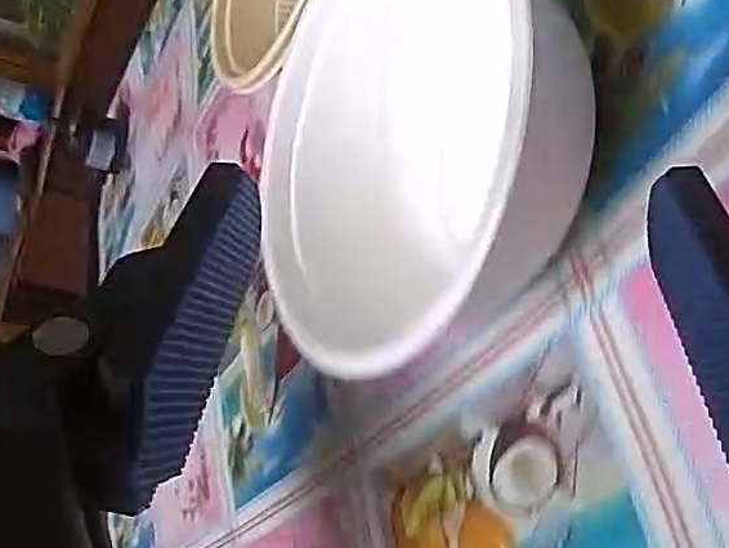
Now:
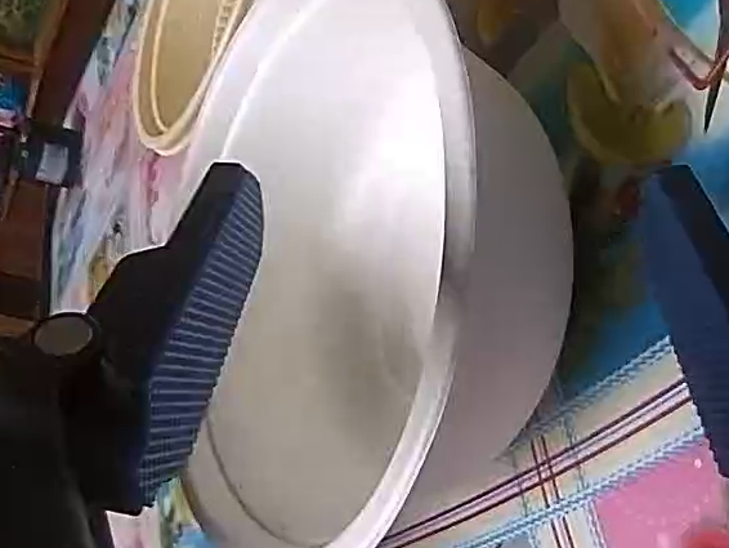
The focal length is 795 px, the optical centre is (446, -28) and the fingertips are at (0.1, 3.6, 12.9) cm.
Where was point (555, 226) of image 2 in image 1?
[582, 90]
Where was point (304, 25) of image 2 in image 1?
out of view
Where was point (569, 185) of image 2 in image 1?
[591, 57]
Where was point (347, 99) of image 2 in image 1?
[426, 3]
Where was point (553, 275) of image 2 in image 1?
[580, 126]
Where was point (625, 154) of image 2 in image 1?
[627, 30]
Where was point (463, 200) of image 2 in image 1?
[522, 69]
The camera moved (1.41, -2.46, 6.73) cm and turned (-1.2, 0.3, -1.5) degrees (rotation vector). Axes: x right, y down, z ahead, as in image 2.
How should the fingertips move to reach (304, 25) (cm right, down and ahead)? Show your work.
In image 1: out of view, so can't triangulate
Depth ~ 20.5 cm
Right of the camera = (x - centre x) * depth / focal length = (304 - 446) * 20.5 / 795 = -3.7 cm
Down from the camera = (y - centre y) * depth / focal length = (25 - (-28)) * 20.5 / 795 = 1.4 cm
From the fingertips = (right, down, depth) - fingertips = (-3.7, 1.4, 20.5) - (0.1, 3.6, 12.9) = (-3.8, -2.2, 7.6) cm
Between the fingers? no
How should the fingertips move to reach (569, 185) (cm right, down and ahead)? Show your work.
In image 1: (591, 57)
Lens distortion: small
Corrected for the turn = (591, 57) rotated by (1.2, -0.3, 1.5) degrees = (584, 44)
Shift in y = 44 - 185 = -141 px
Pixels from centre = 44 - (-28) = 72 px
Depth = (focal length * move down - pixels from centre * move ahead) / shift = (795 * (-2.46) - 72 * 6.73) / (-141) = (-1955.7 - 484.56) / (-141) = -2440.26 / (-141) = 17.3 cm
Right of the camera ~ 2.8 cm
Down from the camera ~ 4.8 cm
From the fingertips = (right, down, depth) - fingertips = (2.8, 4.8, 17.3) - (0.1, 3.6, 12.9) = (2.7, 1.2, 4.4) cm
Between the fingers? no
